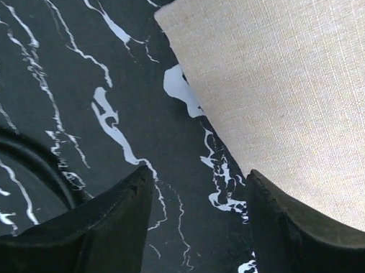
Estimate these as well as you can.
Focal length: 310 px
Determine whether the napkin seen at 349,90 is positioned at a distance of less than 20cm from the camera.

yep

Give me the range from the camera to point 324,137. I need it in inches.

about 6.4in

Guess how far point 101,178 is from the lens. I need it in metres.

about 0.207m

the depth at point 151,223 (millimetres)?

about 219mm

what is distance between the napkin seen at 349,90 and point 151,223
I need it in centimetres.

about 15.1cm

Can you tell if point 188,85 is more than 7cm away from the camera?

yep

